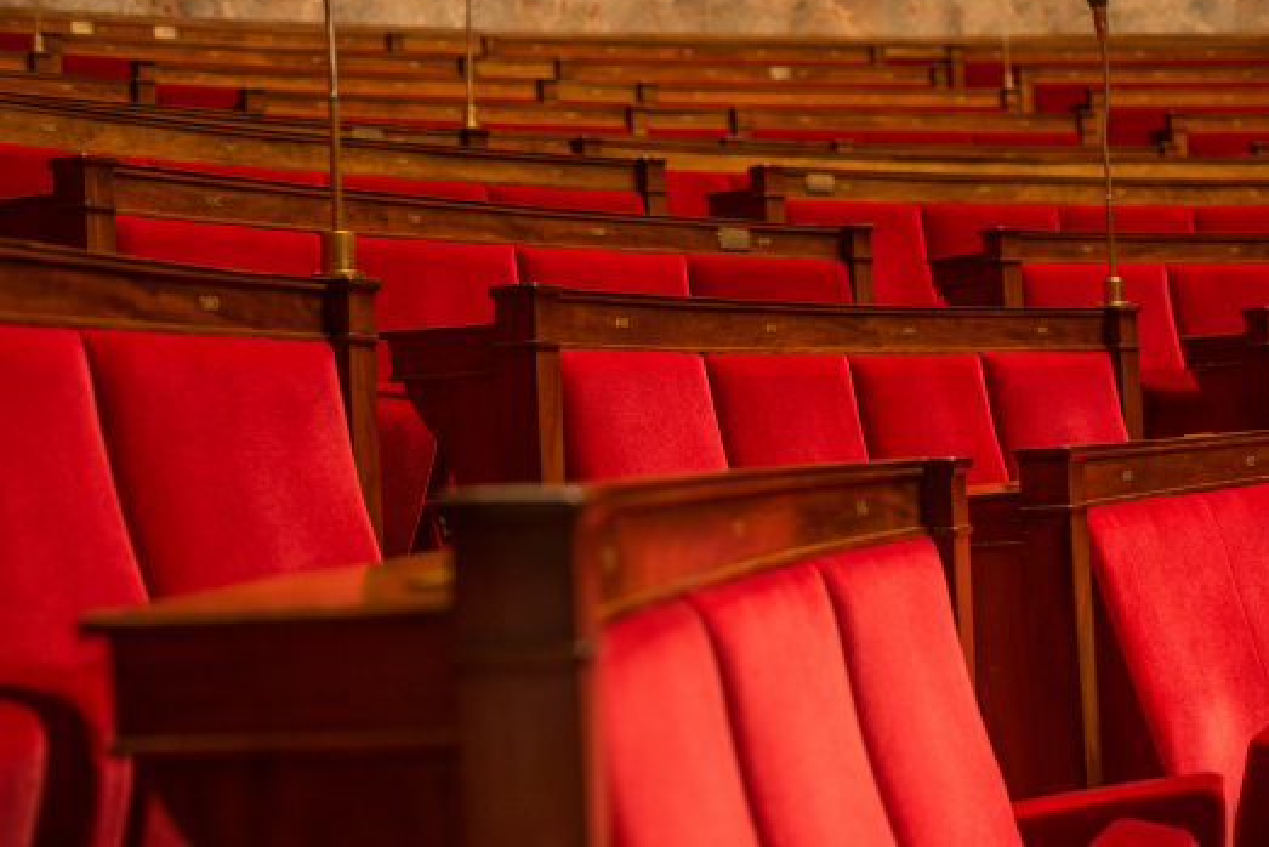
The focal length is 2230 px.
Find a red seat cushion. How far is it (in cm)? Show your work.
Location: (229, 457)
Edges: (90, 331), (350, 564)
Size in pixels = √((350 − 90)² + (564 − 331)²) = 349 px
Actual size ≈ 62.8 cm
Distance from the camera = focal length × actual size / size in pixels = 2230 × 62.8 / 349 = 401.3 cm
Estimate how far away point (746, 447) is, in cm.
534.4
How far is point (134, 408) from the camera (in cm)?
390.8
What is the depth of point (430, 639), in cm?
306.0
